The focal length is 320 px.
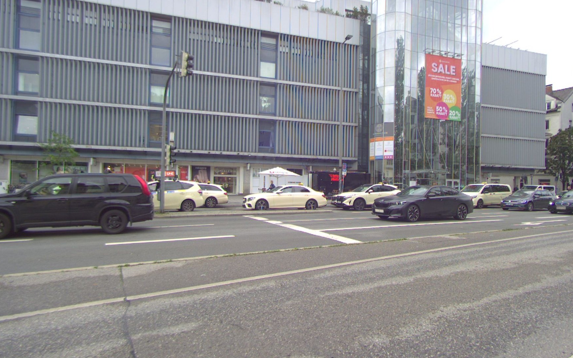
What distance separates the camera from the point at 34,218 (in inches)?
335

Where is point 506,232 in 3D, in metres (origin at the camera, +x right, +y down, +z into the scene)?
(6.11, 1.42, 8.95)

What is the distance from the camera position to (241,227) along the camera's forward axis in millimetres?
10057

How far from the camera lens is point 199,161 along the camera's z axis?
35.4m

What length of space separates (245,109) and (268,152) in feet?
17.1

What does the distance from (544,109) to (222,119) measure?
58450 mm

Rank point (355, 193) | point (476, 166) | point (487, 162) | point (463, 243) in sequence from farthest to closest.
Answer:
point (487, 162)
point (476, 166)
point (355, 193)
point (463, 243)

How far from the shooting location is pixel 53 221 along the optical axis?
341 inches

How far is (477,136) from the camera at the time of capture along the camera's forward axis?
37.3m

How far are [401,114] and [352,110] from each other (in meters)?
6.52

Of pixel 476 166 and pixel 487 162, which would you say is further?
pixel 487 162

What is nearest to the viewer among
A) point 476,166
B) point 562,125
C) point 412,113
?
point 412,113

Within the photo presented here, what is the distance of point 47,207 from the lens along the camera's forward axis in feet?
28.0

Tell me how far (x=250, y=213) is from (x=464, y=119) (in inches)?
1269

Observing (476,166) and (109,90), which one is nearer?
(109,90)

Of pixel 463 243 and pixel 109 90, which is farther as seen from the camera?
pixel 109 90

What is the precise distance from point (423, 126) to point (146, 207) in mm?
35198

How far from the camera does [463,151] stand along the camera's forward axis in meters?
36.7

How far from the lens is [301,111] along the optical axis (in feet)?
121

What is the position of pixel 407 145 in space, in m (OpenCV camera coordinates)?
(12.97, -3.51, 34.68)

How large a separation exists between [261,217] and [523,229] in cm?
875

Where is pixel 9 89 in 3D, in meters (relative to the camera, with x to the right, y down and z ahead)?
(-24.94, -7.77, 29.45)

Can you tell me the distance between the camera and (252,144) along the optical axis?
3540cm
